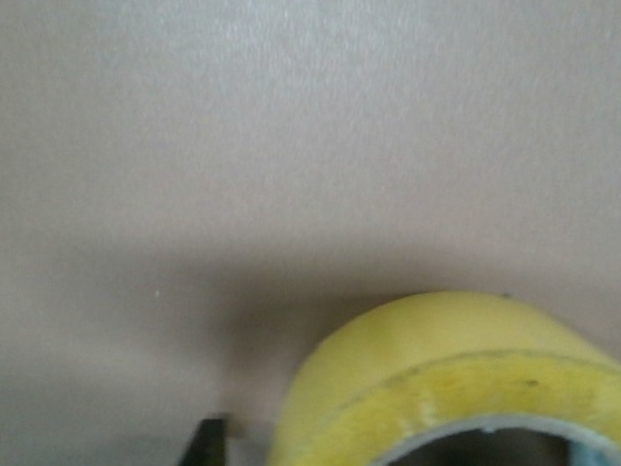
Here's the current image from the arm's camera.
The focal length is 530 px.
Need to know how much deeper the spot at pixel 461,19 is than the tape at pixel 447,359. Report lengths in inches. Digits only. -> 1.4
Taking depth into account, what's the distance between the spot at pixel 314,278 and the tape at pixel 447,359? Report lengths in inches. Digits only. -> 2.2
how far away is the spot at pixel 339,437 from the spot at pixel 461,19
Report lengths in inches. Digits only. -> 4.3
distance from camera to the spot at pixel 507,67? Report lengths in inches. Digits only. -> 5.6
